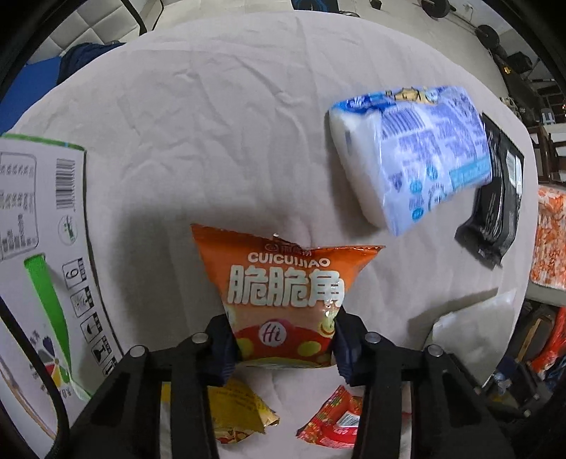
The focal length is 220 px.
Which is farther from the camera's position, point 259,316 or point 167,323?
point 167,323

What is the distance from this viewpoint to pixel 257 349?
0.266 feet

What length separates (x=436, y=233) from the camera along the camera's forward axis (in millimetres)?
137

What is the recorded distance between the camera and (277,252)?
8.6 cm

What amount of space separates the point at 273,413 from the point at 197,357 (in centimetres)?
13.7

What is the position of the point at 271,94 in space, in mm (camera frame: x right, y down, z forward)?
(-8, -91, 114)

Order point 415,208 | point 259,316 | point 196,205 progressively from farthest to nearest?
point 196,205
point 415,208
point 259,316

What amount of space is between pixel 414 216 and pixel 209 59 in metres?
0.17

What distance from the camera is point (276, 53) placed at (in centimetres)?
10.8

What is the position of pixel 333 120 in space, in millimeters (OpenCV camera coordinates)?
(29, -69, 110)

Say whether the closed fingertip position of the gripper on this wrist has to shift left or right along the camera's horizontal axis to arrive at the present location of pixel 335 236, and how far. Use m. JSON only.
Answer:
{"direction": "right", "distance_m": 0.032}

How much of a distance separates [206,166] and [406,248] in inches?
5.62

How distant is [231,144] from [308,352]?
117mm

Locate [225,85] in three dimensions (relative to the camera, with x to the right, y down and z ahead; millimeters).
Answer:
(-37, -99, 111)

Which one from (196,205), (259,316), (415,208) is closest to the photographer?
(259,316)

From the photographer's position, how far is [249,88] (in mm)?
112

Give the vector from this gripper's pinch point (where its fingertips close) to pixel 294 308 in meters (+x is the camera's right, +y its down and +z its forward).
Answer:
(0.004, -0.008, -0.049)

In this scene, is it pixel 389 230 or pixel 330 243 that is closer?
pixel 389 230

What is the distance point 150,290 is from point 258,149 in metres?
0.12

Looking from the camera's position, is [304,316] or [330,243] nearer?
[304,316]

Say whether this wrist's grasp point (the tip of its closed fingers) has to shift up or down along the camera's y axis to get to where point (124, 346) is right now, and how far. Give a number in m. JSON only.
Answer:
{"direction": "down", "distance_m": 0.056}

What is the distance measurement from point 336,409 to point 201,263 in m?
0.18

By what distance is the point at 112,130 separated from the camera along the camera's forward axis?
107 mm

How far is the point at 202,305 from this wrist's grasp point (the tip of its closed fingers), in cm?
5.4

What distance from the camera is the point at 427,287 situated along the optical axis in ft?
0.47

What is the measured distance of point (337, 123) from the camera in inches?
4.23

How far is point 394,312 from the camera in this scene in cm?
14.3
